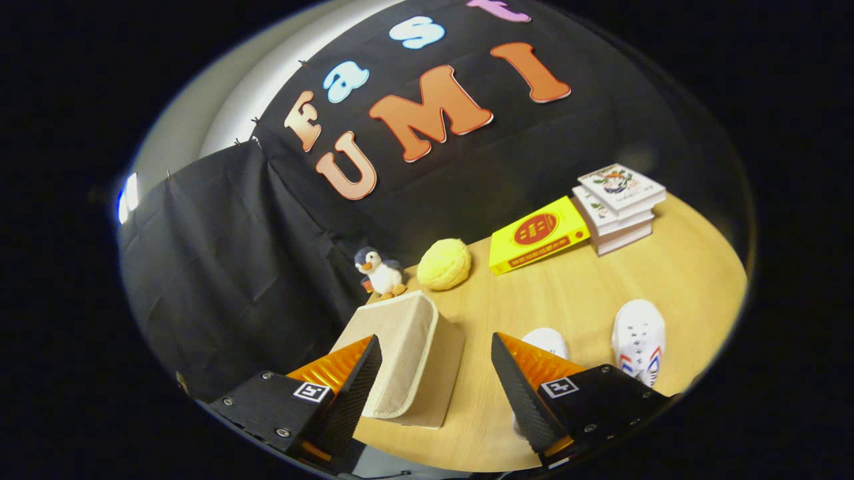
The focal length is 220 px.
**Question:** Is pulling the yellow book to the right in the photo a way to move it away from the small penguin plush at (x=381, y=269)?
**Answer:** yes

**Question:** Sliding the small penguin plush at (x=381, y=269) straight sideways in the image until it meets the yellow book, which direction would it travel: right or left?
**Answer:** right

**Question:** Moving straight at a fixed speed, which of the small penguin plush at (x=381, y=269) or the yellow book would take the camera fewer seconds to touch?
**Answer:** the yellow book

